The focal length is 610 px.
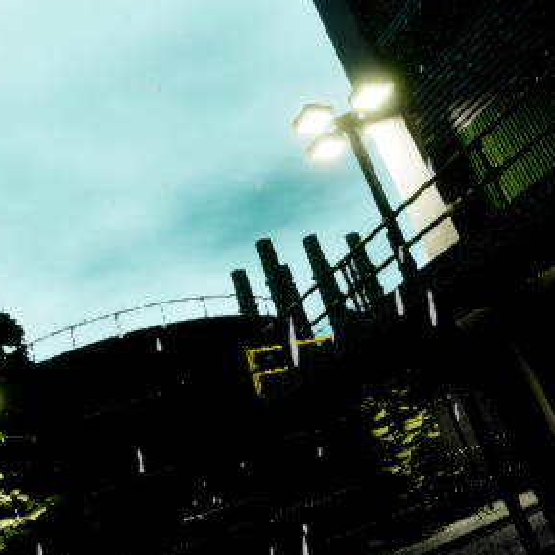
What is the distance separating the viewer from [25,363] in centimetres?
2478

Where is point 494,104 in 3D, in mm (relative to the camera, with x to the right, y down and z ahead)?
(3768, -3060, 10404)

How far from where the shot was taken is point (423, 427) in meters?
37.5

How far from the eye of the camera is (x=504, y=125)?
1029 centimetres

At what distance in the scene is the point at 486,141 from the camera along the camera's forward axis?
1063 cm

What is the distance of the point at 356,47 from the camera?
13016 millimetres

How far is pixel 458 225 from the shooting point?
36.8 ft

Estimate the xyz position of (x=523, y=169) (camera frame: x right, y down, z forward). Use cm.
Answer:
(410, -185, 1008)

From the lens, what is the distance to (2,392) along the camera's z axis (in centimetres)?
2487

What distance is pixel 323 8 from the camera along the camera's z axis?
45.4ft

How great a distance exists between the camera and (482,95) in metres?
10.6
